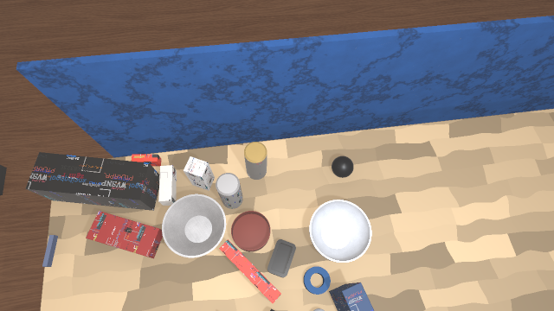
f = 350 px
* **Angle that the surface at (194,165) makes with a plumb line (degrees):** 90°
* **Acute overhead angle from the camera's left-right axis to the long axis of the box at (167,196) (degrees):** 85°
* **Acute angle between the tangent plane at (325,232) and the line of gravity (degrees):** 88°
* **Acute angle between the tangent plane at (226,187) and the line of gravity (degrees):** 89°
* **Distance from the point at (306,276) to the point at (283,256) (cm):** 7 centimetres
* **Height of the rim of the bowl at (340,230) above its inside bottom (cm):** 5 centimetres
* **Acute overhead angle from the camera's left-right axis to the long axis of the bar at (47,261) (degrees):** 90°
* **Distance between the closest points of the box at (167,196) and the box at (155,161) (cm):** 2 centimetres
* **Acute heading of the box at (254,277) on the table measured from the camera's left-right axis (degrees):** 44°
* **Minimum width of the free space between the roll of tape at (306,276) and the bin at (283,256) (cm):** 4 centimetres
